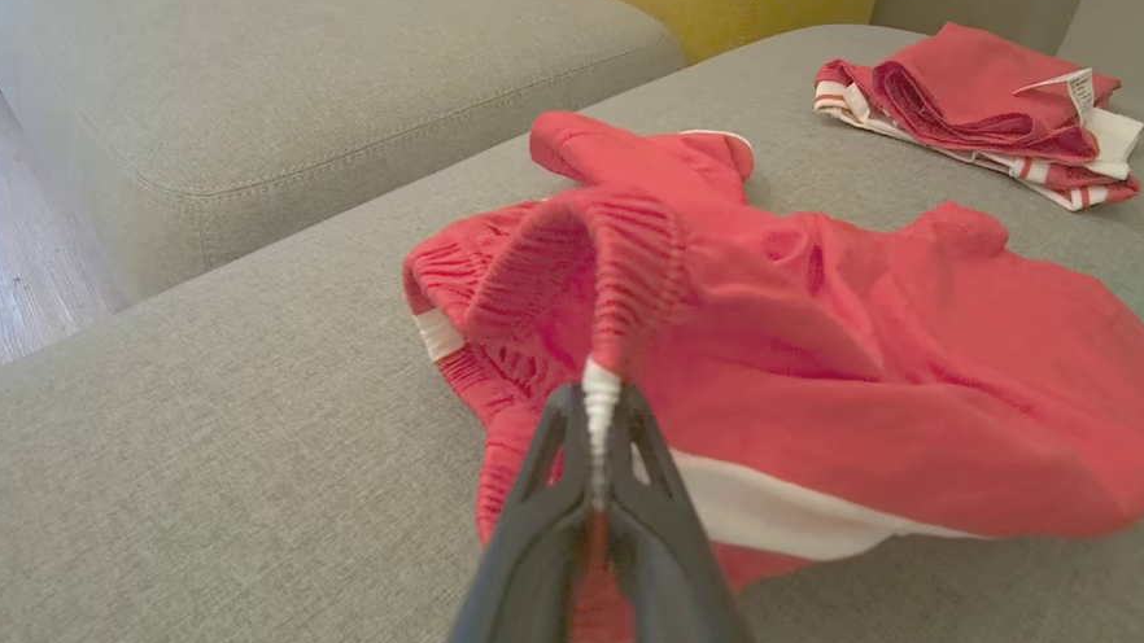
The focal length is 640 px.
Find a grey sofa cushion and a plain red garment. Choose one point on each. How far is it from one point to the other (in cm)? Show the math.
Grey sofa cushion: pixel (118, 576), depth ~ 18.3 cm
Plain red garment: pixel (942, 87), depth ~ 36.3 cm
Gap in the image plane ~ 40.8 cm
Depth gap = 36.3 - 18.3 = 18.0 cm
Straight-line distance = sqrt(gap in the image plane**2 + depth gap**2) = sqrt(40.8**2 + 18.0**2) = 44.6 cm
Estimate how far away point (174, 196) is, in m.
0.441
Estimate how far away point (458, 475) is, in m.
0.207
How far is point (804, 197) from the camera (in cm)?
32.7
